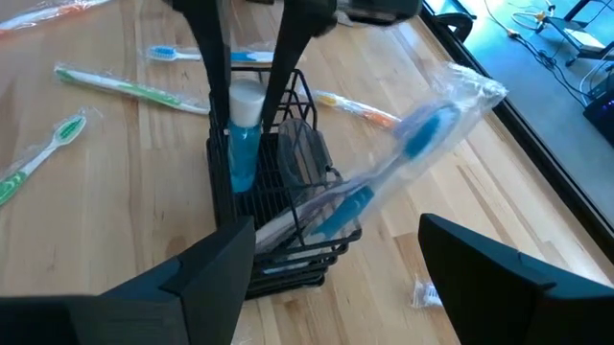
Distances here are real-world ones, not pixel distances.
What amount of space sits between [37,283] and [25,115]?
6.27 inches

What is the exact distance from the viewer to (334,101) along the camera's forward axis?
38.9 cm

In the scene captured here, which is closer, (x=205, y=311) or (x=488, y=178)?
(x=205, y=311)

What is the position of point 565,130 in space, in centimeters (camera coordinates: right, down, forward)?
(174.9, -28.6, 213.5)

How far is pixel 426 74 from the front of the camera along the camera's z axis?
49.5cm

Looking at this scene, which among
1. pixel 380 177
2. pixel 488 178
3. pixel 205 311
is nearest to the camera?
pixel 205 311

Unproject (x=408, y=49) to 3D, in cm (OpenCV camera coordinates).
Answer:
(16.1, -20.7, 52.4)

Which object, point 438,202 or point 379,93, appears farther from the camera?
point 379,93

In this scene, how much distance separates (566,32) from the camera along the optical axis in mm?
2803

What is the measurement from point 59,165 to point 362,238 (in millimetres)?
276

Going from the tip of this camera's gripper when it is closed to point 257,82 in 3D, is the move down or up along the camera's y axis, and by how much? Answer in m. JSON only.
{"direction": "up", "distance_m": 0.073}

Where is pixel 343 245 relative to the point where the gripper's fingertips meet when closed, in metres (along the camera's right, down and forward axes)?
(0.009, 0.028, 0.089)

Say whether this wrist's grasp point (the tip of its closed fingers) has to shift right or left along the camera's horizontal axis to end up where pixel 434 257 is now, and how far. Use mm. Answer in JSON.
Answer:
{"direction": "right", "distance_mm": 27}

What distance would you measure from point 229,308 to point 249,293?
161 millimetres

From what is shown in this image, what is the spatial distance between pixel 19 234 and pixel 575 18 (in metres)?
4.19

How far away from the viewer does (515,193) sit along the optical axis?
0.40 metres

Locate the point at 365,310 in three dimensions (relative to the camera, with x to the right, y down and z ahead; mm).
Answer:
(44, 118, 264)

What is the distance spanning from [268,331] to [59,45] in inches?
14.34

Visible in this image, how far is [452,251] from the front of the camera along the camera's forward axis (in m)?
0.09

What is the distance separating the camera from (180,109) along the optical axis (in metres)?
0.33

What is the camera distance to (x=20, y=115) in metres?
0.28

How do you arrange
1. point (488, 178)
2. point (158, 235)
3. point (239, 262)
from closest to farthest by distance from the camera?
1. point (239, 262)
2. point (158, 235)
3. point (488, 178)

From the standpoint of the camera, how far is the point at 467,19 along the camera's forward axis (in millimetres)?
570

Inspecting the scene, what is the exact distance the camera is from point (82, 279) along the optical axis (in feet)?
0.73

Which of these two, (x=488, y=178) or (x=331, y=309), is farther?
(x=488, y=178)

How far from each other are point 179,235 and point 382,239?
0.612 feet

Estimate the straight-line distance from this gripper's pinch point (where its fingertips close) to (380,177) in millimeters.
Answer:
74
